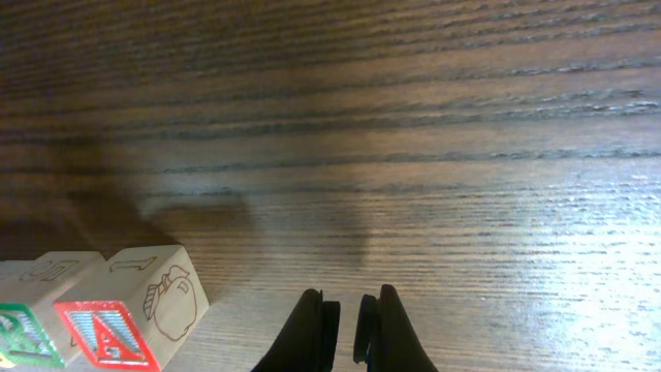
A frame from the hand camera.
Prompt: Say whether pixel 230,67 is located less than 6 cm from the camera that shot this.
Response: no

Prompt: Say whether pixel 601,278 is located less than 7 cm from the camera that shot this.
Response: no

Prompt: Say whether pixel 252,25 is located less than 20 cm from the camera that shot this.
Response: yes

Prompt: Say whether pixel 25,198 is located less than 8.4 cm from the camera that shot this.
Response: no

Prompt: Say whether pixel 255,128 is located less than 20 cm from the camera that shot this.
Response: yes

